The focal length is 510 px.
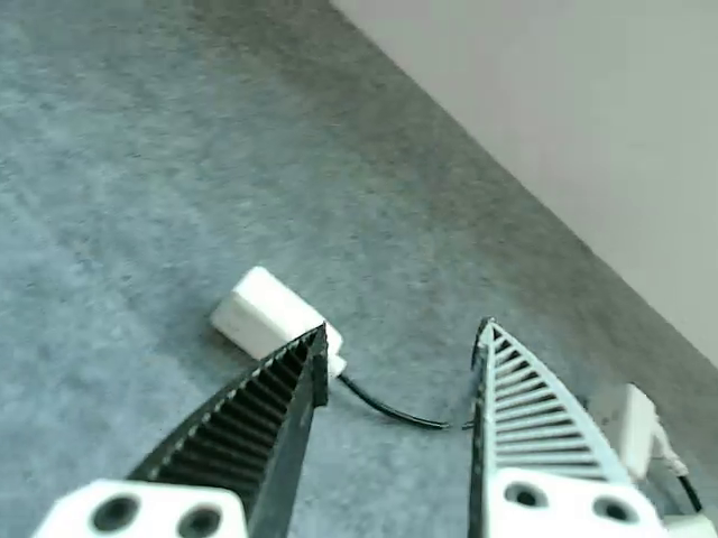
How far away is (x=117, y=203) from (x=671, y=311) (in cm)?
39.9

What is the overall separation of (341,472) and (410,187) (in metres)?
0.20

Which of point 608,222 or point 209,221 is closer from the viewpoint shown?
point 209,221

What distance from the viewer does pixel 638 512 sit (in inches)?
2.87

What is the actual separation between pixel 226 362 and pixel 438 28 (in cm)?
32.3

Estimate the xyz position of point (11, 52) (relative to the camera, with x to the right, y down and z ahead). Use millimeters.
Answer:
(-181, -114, 262)

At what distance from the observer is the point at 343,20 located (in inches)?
17.56

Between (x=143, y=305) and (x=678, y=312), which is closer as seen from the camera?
(x=143, y=305)

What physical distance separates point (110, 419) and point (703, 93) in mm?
405

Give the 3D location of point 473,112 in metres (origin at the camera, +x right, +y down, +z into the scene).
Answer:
(0.095, -0.132, 0.422)

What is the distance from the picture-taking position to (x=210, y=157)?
0.934ft

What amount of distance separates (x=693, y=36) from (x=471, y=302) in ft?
0.78

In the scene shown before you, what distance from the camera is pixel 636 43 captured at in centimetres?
35.3

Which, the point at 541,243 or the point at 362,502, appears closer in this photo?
the point at 362,502

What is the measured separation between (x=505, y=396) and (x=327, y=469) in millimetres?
133

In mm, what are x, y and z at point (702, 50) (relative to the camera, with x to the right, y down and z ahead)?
(230, -148, 339)

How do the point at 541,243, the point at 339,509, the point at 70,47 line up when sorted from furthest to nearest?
the point at 541,243
the point at 70,47
the point at 339,509

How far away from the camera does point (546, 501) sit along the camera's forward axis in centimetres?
7.7

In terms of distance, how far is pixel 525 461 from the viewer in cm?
8.8

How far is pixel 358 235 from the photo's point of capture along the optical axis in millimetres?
303

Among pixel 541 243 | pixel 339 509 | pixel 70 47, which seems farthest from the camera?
pixel 541 243

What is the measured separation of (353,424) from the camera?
0.23 m

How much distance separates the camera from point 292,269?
0.27 m
